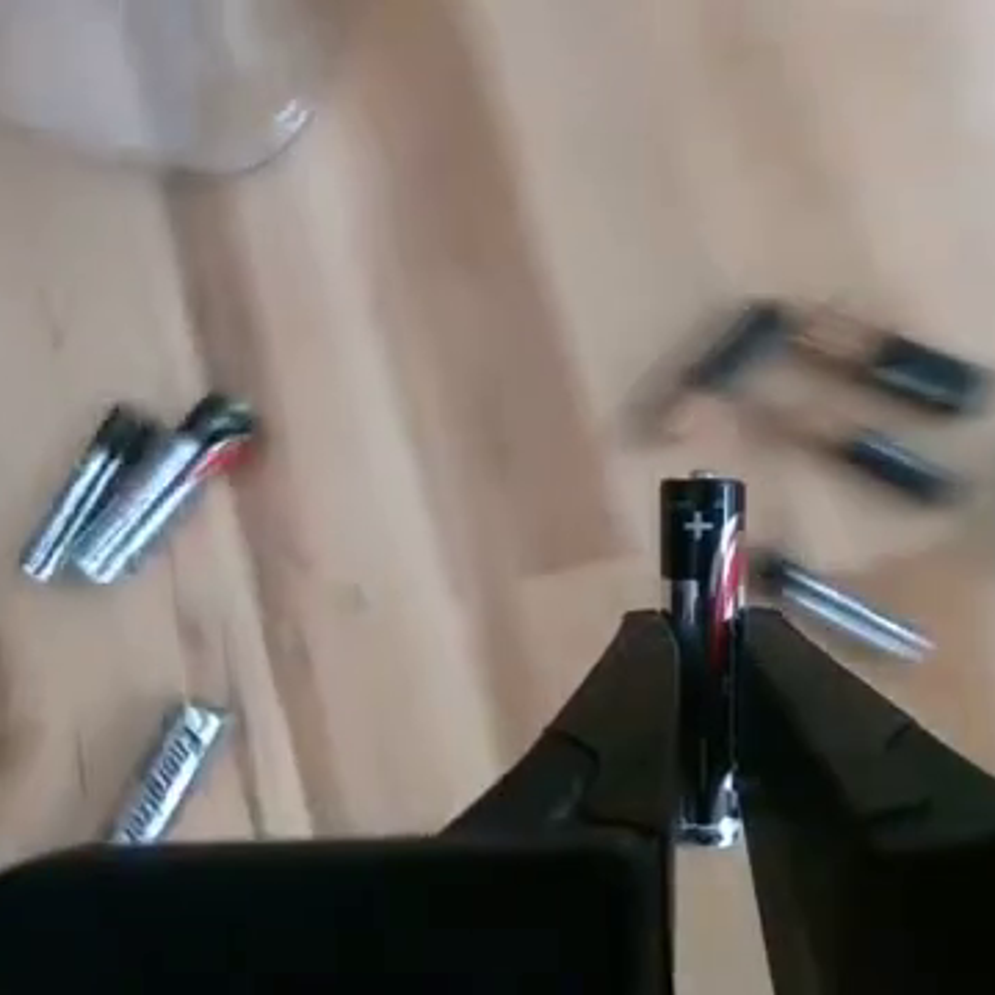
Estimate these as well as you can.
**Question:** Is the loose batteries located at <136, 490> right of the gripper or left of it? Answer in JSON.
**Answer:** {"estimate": "left"}

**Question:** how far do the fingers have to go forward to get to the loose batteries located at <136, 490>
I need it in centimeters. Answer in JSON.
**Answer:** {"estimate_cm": 10.3}

